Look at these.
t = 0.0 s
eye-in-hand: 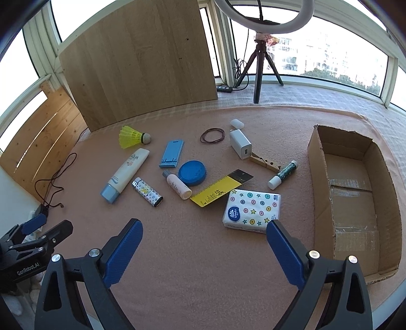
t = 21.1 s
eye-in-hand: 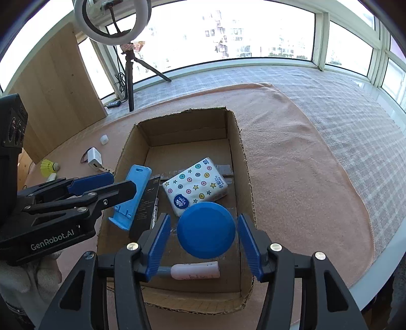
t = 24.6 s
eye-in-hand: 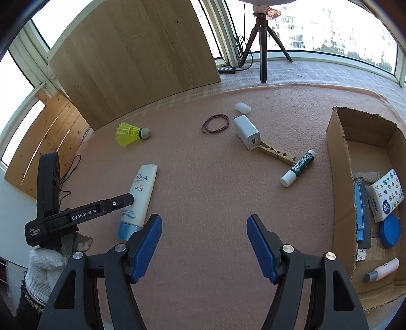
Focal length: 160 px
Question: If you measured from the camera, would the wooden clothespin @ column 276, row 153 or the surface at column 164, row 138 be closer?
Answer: wooden clothespin @ column 276, row 153

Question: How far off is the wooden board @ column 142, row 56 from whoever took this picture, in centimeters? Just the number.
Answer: 31.3

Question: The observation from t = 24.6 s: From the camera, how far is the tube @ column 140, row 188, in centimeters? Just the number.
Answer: 25.1

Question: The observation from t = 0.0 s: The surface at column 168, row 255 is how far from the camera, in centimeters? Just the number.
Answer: 21.2

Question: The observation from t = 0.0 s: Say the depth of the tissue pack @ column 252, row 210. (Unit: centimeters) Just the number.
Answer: 19.9

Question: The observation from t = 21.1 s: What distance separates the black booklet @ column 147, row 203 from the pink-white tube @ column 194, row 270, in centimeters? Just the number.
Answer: 11.3

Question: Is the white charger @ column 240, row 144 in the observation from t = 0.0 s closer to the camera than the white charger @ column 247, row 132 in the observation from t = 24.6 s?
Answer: No.

